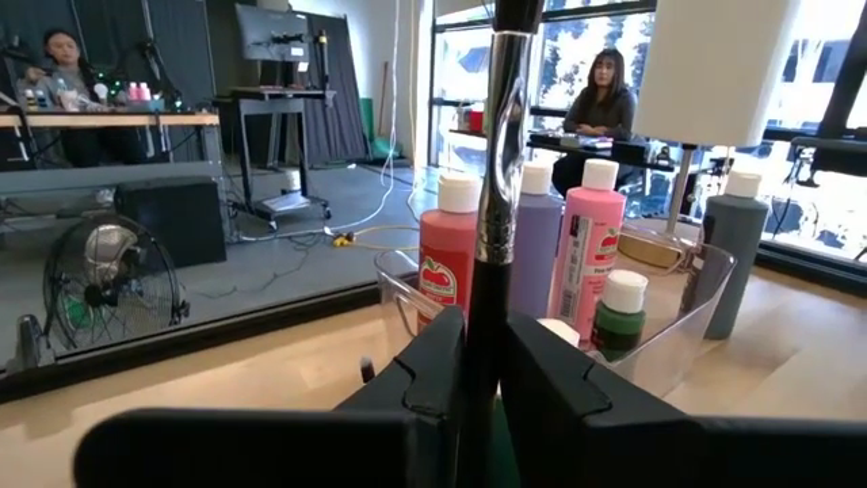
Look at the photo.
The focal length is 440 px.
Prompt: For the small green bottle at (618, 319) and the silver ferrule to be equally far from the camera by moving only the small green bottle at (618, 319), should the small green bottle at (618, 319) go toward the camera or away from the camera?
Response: Toward the camera.

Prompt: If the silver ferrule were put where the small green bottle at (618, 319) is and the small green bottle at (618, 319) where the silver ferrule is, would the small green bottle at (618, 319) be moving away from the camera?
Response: No.

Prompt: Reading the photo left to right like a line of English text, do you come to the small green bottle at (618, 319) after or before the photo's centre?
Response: After.

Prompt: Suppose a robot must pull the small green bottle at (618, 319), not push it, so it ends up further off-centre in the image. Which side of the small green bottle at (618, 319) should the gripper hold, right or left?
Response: Right.

